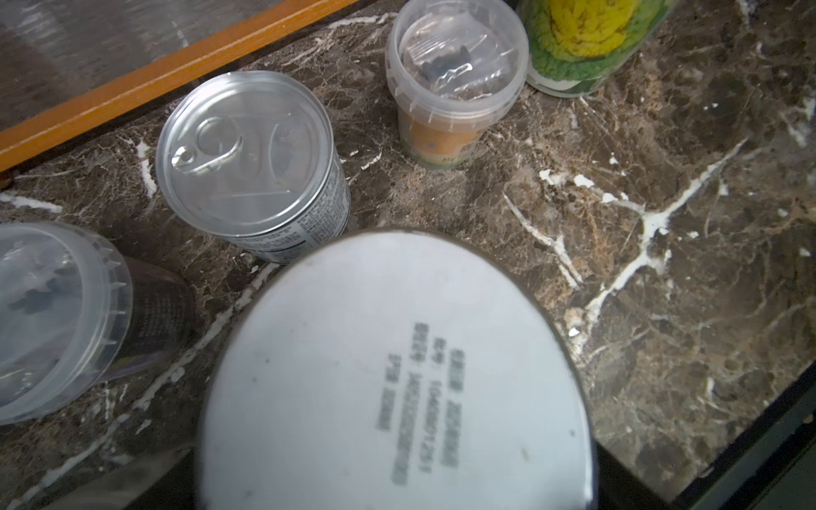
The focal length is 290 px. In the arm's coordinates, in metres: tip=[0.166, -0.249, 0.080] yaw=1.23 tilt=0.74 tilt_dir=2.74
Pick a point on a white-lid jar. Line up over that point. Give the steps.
White-lid jar: pixel (397, 375)
Spot straight below the gripper: (394, 377)
Offset right in the image ≈ -0.003 m
Offset up in the image ≈ 0.016 m
Image right, in the arm's axes = (cos(yaw), sin(yaw)) = (cos(1.23), sin(1.23)) = (0.334, 0.942)
Image up, in the arm's axes = (-sin(yaw), cos(yaw)) = (-0.942, 0.334)
Move = offset right × image right + offset up × image up = -0.003 × (0.334, 0.942) + 0.016 × (-0.942, 0.334) = (-0.016, 0.003) m
Target = tip + move = (0.166, -0.249) + (-0.016, 0.003) = (0.150, -0.246) m
Length of the move = √((-0.016)² + 0.003²) = 0.016 m
Lined up before moving (within 0.02 m)? 0.016 < 0.02, so yes
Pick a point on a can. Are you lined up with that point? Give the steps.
Can: pixel (247, 163)
Spot straight below the gripper: (394, 377)
Offset right in the image ≈ -0.066 m
Offset up in the image ≈ 0.091 m
Image right, in the arm's axes = (cos(yaw), sin(yaw)) = (cos(1.23), sin(1.23)) = (0.334, 0.942)
Image up, in the arm's axes = (-sin(yaw), cos(yaw)) = (-0.942, 0.334)
Move = offset right × image right + offset up × image up = -0.066 × (0.334, 0.942) + 0.091 × (-0.942, 0.334) = (-0.108, -0.032) m
Target = tip + move = (0.166, -0.249) + (-0.108, -0.032) = (0.058, -0.281) m
Length of the move = √((-0.108)² + (-0.032)²) = 0.113 m
Lined up (within 0.02 m)? 0.113 ≥ 0.02, so no
